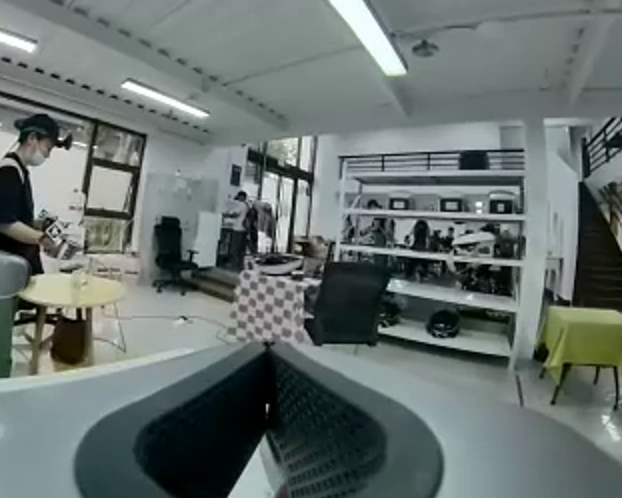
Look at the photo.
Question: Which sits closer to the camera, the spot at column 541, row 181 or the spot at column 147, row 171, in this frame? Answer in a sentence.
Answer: Checking the spot at column 541, row 181 against the spot at column 147, row 171, the one with less depth is the spot at column 541, row 181.

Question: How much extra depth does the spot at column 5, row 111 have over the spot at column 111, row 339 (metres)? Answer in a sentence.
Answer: Taking the spot at column 111, row 339 as the reference, the spot at column 5, row 111 is farther away by 0.48 m.

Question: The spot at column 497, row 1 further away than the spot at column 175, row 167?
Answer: no

